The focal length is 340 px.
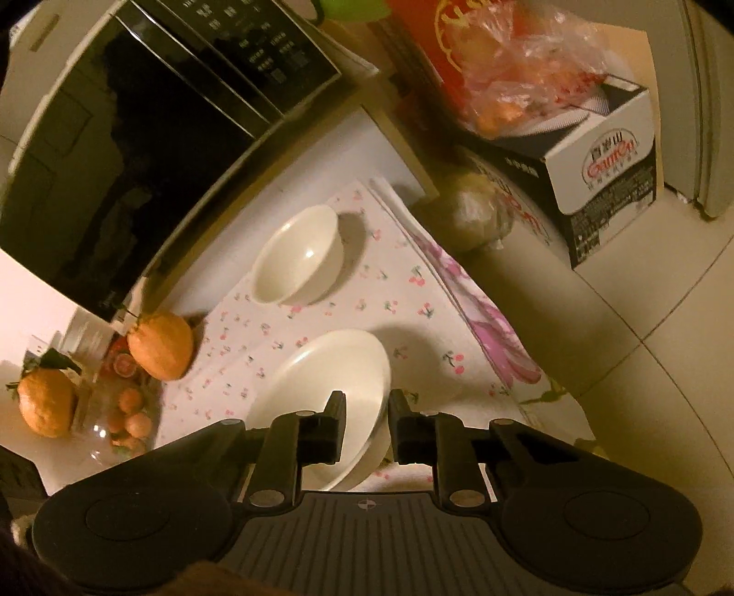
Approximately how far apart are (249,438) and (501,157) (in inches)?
19.88

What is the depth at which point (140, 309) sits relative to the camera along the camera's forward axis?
1.530 ft

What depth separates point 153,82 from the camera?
22.9 centimetres

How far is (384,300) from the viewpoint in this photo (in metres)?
0.273

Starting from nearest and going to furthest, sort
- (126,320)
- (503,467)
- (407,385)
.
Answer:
(503,467) < (407,385) < (126,320)

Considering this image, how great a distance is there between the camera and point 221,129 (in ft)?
0.973

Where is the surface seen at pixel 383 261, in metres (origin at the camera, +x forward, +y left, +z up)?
(0.297, -0.014, 0.049)

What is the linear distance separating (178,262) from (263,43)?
0.317m

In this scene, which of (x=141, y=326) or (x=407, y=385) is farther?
(x=141, y=326)

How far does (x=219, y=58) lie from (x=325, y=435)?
0.353 m

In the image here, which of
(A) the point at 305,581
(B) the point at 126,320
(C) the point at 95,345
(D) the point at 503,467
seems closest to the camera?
(A) the point at 305,581

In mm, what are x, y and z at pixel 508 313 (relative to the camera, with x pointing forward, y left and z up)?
(556, -243, 6)

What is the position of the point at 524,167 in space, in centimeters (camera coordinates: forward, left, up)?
(39.9, -21.3, 20.5)

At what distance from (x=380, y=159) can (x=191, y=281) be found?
323 millimetres

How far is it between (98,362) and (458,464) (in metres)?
0.555

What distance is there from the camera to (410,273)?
0.882 ft

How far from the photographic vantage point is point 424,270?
0.261 m

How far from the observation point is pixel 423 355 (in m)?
0.226

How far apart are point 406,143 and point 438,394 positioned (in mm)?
361

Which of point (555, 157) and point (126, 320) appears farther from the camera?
point (126, 320)

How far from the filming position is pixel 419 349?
0.230 metres

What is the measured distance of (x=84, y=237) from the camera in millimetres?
310

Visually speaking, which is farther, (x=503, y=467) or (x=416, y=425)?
(x=416, y=425)
